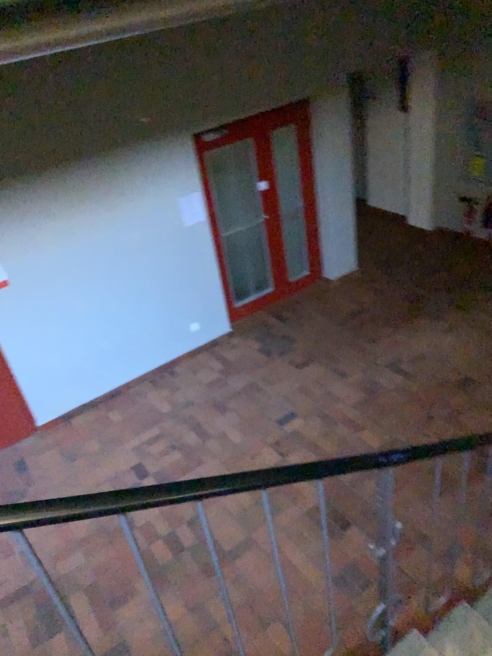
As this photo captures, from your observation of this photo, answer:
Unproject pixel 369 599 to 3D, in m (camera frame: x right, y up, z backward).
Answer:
(0.74, -1.66, -3.25)

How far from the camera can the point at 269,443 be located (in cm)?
460

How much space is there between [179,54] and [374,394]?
3.37 metres

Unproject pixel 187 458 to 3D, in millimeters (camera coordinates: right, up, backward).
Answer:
(-482, -1151, -4559)

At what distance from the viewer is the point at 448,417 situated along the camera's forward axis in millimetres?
4551

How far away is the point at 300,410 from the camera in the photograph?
4898 mm

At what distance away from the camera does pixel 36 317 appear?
470 cm

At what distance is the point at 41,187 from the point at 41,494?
2.47 meters

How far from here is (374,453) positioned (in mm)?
4312

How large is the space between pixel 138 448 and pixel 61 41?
3.34m

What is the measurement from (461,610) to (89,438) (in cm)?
355

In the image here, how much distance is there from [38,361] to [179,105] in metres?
2.57

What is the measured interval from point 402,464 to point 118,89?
3685mm

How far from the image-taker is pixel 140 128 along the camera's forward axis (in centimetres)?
457

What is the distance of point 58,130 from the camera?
4.22 meters

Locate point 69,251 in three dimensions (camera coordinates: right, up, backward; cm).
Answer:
(-149, 59, -464)

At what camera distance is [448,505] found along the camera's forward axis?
12.6ft

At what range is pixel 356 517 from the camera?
12.6ft
